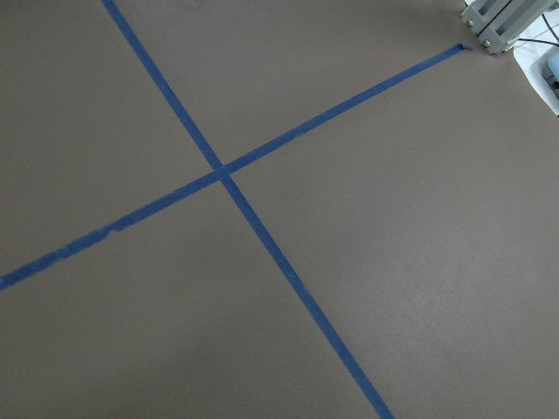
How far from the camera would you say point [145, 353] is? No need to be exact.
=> 11in
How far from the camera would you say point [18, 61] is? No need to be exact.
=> 14in
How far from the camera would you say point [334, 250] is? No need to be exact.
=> 14in
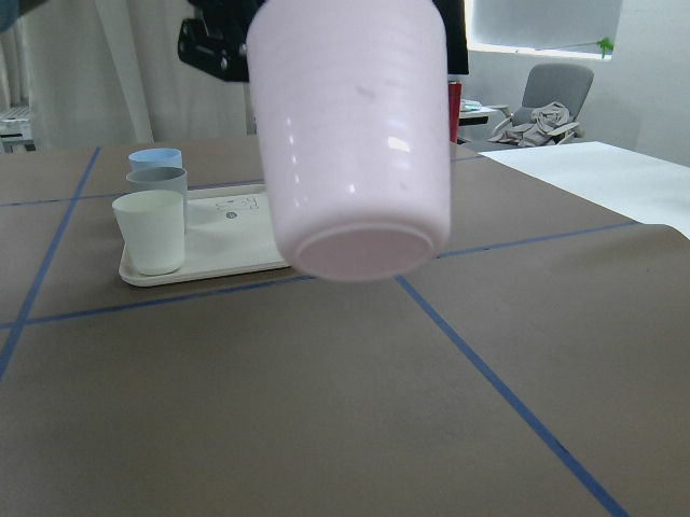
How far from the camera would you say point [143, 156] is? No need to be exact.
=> 30in
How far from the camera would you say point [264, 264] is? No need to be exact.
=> 23in
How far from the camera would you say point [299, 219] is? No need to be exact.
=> 7in
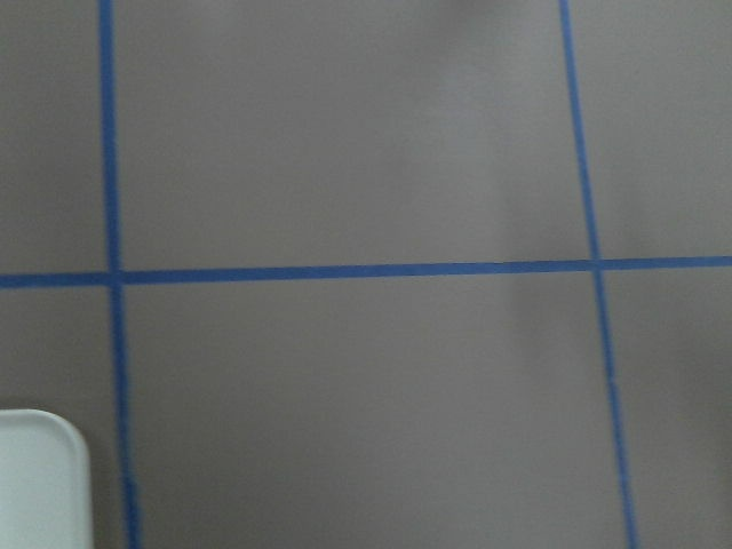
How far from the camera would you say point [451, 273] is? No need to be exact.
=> 18in
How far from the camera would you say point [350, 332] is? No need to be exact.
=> 17in
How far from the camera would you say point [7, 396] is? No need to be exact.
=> 14in
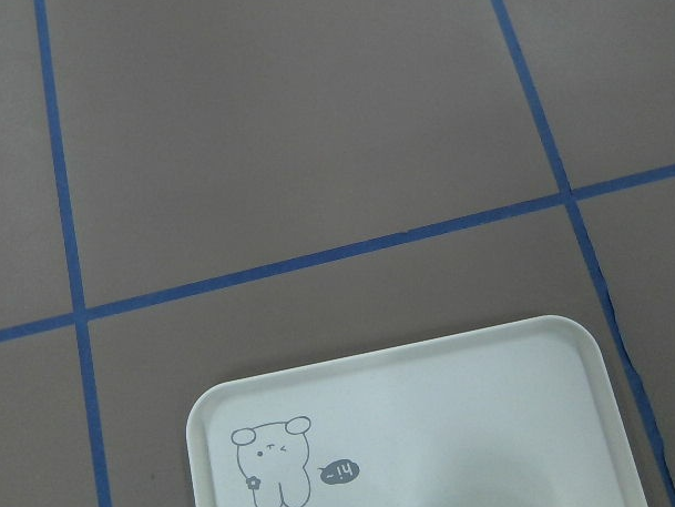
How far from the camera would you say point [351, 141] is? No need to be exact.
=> 17in
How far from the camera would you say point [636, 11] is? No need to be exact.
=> 18in
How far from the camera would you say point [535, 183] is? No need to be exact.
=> 16in
